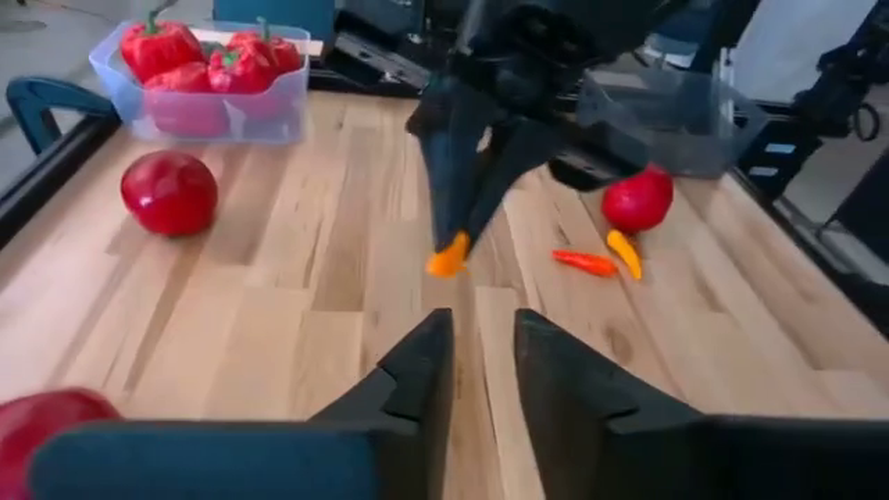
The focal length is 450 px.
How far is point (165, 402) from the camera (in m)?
0.271
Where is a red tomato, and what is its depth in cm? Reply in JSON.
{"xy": [168, 185], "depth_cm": 34.1}
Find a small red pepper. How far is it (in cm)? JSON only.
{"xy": [597, 264], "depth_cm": 40.0}
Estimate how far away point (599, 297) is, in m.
0.382
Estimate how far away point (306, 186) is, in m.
0.444
